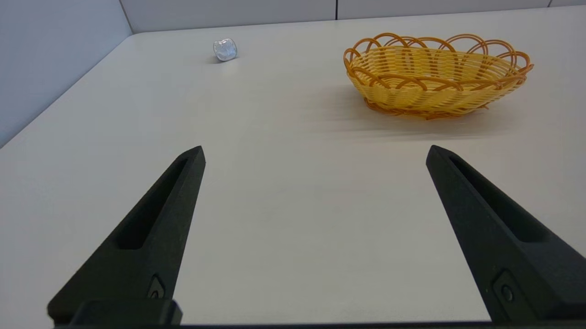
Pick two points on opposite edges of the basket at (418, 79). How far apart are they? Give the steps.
Real span: about 16.8 cm
Edge pixels: (347, 75), (526, 77)
Span in pixels = sqrt((526 - 347)^2 + (77 - 75)^2) = 179 px
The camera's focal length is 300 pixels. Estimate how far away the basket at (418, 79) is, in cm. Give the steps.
Depth = focal length * real span / span in pixels = 300 * 16.8 / 179 = 28.2 cm
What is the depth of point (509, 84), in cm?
27.7
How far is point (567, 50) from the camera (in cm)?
42.1
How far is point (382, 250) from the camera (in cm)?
20.1
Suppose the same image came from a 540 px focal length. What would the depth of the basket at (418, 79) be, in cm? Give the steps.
Depth = focal length * real span / span in pixels = 540 * 16.8 / 179 = 50.7 cm
